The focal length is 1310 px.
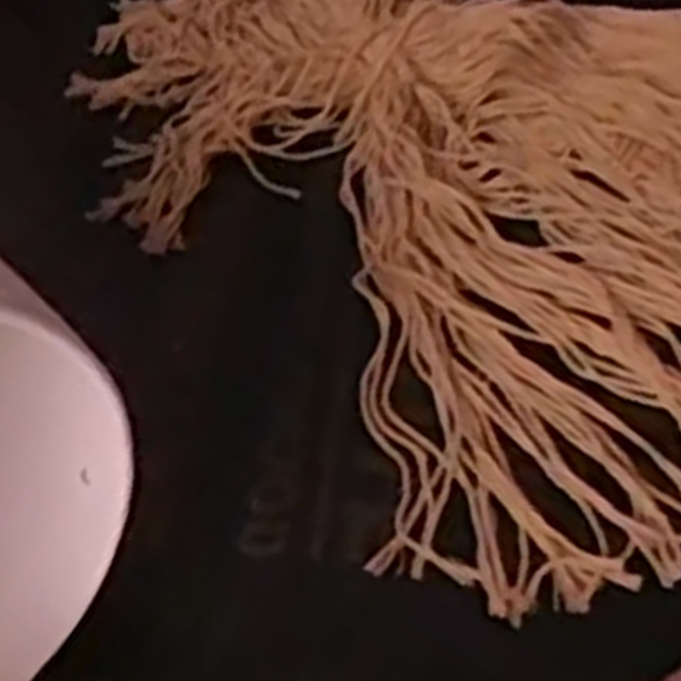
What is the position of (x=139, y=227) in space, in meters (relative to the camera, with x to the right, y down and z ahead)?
(-0.080, -0.045, 0.524)

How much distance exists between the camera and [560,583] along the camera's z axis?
39.7 cm

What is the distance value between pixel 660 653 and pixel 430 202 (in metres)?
0.19

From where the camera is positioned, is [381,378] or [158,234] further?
[158,234]

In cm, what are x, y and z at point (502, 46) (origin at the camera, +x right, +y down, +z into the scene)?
(6.7, -12.0, 52.9)

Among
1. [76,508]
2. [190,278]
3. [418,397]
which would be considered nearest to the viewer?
[76,508]

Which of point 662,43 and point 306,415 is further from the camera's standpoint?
point 662,43

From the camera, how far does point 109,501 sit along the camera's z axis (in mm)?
375

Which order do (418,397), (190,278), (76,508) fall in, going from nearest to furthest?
(76,508) < (418,397) < (190,278)

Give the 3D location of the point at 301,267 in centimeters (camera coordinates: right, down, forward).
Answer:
(-1.5, -2.8, 50.4)

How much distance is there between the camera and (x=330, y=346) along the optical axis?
476 mm

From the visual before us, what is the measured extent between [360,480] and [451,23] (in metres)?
0.21

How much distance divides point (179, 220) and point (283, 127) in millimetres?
65

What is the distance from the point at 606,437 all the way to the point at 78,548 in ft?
0.56

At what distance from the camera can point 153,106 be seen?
57.0 centimetres

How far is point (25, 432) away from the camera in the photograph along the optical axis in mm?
380

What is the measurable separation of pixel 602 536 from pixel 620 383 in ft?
0.20

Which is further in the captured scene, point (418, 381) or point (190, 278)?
point (190, 278)

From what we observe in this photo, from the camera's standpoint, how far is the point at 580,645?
0.39 metres

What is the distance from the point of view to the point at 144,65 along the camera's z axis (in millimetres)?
578

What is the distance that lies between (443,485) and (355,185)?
0.15 metres

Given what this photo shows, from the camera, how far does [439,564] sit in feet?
1.33

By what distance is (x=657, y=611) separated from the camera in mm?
388
